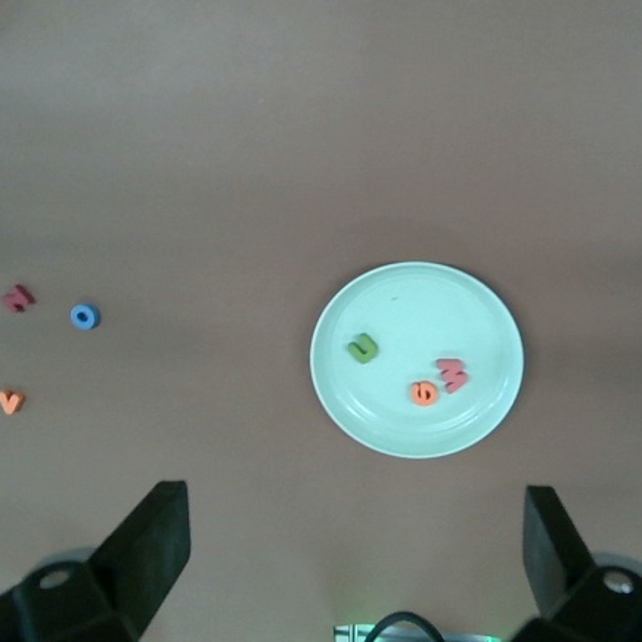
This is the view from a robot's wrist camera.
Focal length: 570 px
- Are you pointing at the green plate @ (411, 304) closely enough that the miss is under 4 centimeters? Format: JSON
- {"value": true}
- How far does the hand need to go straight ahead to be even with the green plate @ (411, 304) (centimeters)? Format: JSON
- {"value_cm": 37.4}
